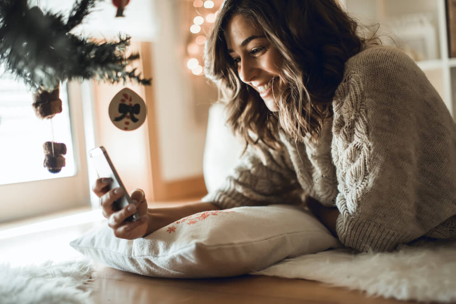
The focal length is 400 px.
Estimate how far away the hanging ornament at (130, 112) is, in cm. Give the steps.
Edge pixels: (127, 87), (127, 131)
True size ≈ 8.6 cm
Size in the image = 131 − 87 = 44 px
Depth = focal length × true size ÷ size in the image = 400 × 8.6 ÷ 44 = 78.2 cm
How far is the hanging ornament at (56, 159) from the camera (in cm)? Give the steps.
Edge pixels: (54, 141), (54, 173)
True size ≈ 6.1 cm
Size in the image = 173 − 141 = 32 px
Depth = focal length × true size ÷ size in the image = 400 × 6.1 ÷ 32 = 76.2 cm
